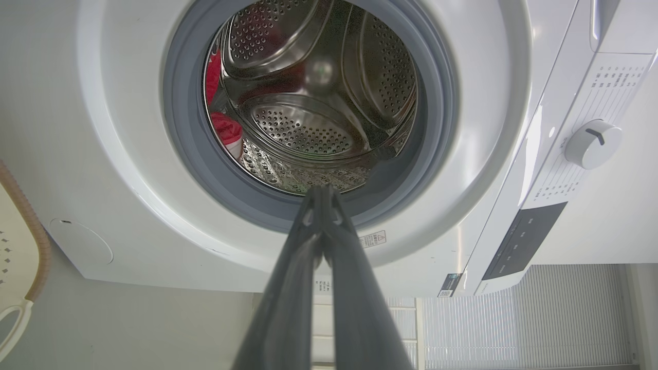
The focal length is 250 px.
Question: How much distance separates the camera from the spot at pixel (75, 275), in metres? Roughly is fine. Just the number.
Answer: 0.49

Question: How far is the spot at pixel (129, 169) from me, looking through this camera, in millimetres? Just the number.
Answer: 337

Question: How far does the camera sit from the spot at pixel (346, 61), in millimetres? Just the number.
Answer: 619

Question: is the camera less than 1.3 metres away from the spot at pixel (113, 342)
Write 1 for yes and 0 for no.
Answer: 1

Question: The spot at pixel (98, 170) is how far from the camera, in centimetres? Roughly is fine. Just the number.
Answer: 33

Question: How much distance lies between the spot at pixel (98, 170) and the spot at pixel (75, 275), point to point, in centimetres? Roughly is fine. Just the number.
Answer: 33

